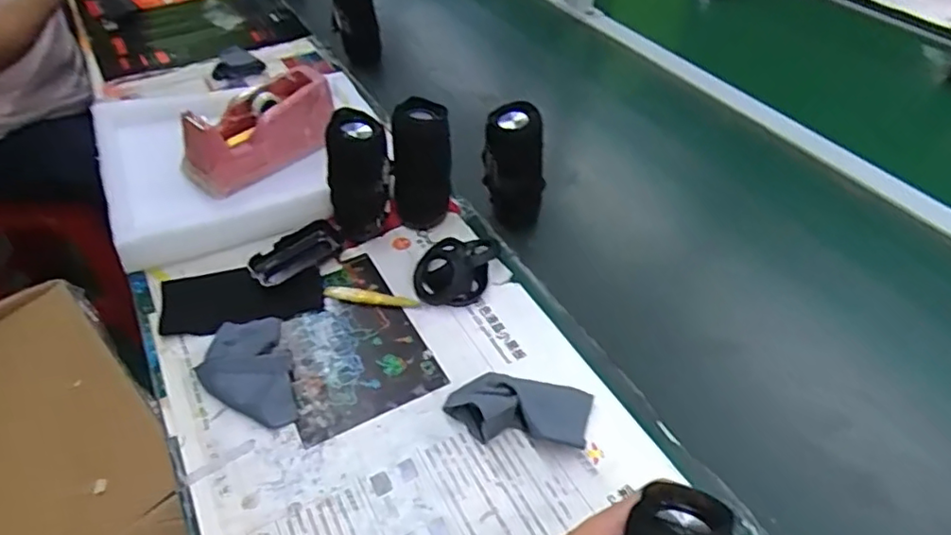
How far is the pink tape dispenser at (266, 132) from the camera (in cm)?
78.1
